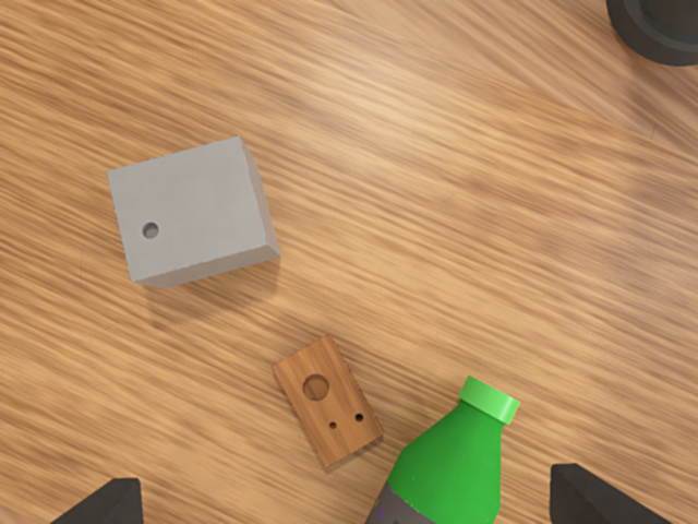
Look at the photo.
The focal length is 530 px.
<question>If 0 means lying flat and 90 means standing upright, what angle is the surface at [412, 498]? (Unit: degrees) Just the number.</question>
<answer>38</answer>
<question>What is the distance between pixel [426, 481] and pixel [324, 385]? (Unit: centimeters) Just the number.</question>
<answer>8</answer>
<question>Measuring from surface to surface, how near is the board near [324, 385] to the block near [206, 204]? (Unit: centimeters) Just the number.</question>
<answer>6</answer>
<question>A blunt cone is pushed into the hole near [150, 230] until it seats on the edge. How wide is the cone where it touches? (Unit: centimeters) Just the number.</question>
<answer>1</answer>
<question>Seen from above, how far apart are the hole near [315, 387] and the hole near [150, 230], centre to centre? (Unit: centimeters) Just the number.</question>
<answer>12</answer>
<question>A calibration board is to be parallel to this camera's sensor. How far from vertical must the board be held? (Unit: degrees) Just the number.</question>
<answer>83</answer>
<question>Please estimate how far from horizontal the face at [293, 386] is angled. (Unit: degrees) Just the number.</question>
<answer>0</answer>
